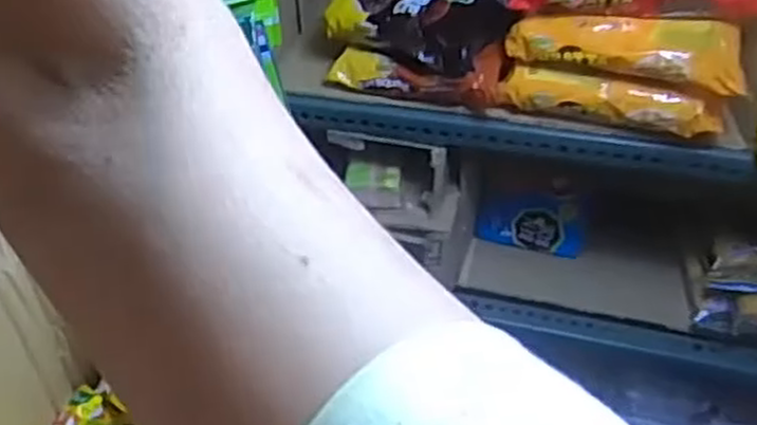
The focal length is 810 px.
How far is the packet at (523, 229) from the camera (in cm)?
119.0
